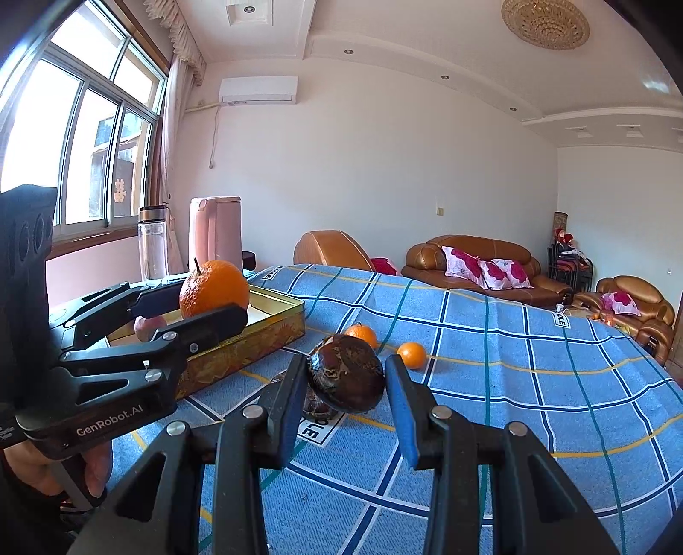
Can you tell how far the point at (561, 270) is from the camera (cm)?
The point at (561, 270) sits about 277.9 centimeters away.

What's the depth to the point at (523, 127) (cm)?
269.0 centimeters from the camera.

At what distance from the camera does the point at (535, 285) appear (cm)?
It's 257.3 centimeters away.

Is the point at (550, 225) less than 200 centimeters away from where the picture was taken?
No

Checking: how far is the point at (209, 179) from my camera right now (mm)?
That's 2204 millimeters.

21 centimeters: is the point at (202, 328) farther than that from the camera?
No

